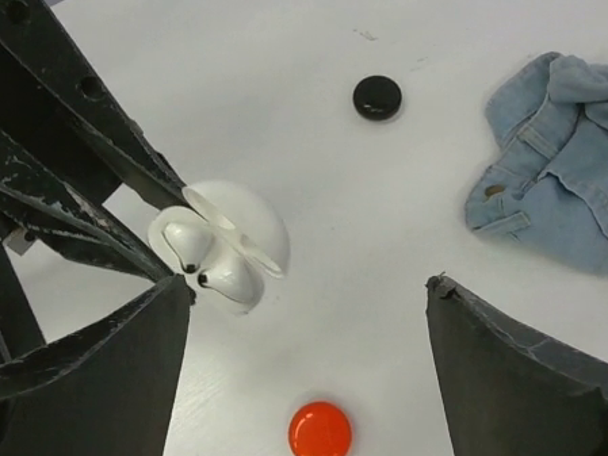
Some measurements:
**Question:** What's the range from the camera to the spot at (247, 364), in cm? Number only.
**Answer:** 44.3

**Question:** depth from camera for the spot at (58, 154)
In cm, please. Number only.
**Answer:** 21.7

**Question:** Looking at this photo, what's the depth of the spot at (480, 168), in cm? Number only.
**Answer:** 50.0

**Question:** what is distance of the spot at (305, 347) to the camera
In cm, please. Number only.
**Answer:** 44.5

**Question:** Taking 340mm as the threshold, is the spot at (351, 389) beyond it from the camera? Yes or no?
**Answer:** yes

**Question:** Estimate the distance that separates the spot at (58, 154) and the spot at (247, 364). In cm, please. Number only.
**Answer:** 27.3

